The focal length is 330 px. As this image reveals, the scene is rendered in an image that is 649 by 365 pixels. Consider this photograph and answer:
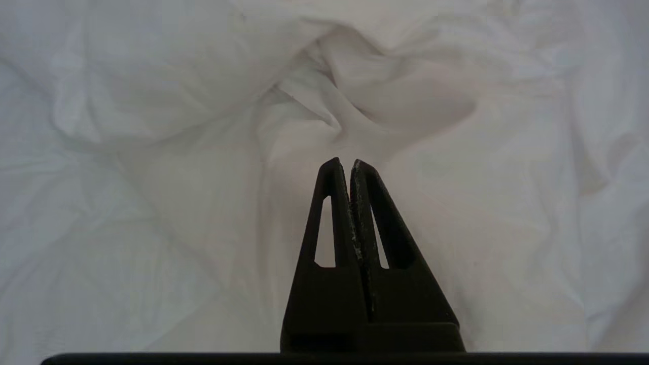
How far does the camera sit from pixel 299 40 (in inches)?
8.91

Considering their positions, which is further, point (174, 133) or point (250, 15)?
point (174, 133)

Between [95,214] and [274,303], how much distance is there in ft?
0.913

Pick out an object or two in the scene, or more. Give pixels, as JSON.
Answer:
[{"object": "duvet", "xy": [385, 96]}]

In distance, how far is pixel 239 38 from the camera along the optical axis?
23.1 centimetres

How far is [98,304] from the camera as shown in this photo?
0.349 meters

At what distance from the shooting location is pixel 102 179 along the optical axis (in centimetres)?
41.0

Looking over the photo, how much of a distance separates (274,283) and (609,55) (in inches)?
16.54

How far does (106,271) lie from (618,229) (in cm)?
52.0

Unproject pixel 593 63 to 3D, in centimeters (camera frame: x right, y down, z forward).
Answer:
(28.9, -13.0, 34.8)

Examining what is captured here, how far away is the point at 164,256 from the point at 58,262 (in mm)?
128

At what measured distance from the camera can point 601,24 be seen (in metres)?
0.365

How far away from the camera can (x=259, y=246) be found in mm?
278

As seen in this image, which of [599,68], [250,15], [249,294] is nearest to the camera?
[250,15]

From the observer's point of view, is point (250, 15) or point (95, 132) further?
point (95, 132)

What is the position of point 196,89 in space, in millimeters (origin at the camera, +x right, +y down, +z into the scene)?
(-105, -77, 266)

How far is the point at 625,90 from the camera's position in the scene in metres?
0.332

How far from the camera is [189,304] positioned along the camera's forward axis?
1.120 feet
